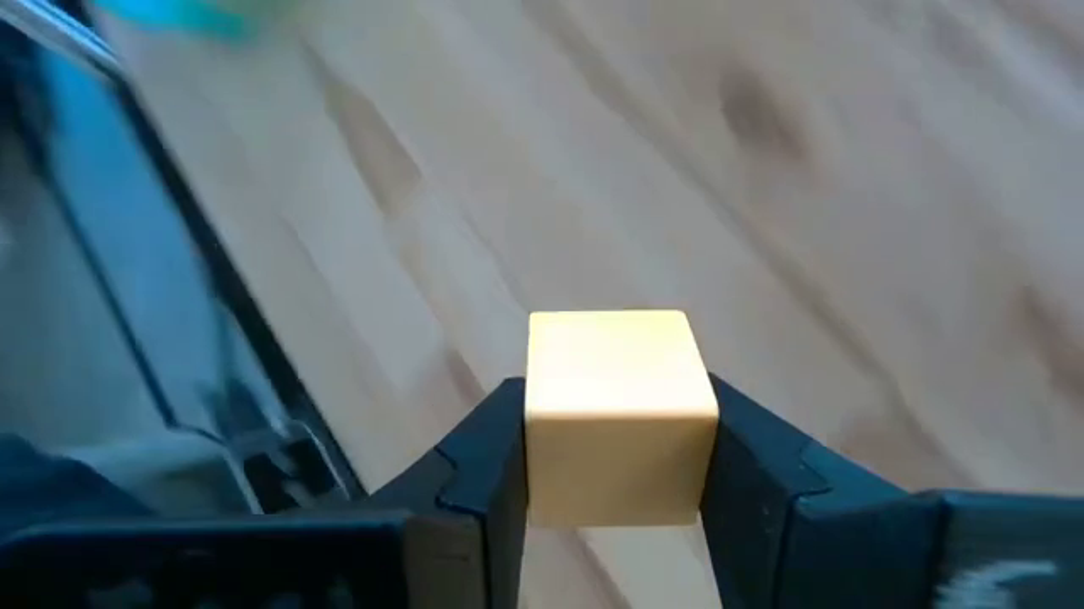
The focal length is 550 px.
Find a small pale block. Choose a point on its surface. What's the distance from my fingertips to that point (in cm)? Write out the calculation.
Where the fingertips would meet: at (604, 399), depth ≈ 10.9 cm
Small pale block: at (622, 408), depth ≈ 8.4 cm
Ahead = object depth - fingertip depth = 8.4 - 10.9 = -2.5 cm
Right of the fingertips ≈ 0.0 cm
Down from the fingertips ≈ -0.3 cm
Total distance = √(ahead² + right² + down²) = √((-2.5)² + 0.0² + (-0.3)²) = 2.5 cm
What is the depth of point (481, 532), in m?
0.07
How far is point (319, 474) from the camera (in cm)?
26.7
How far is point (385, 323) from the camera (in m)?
0.27
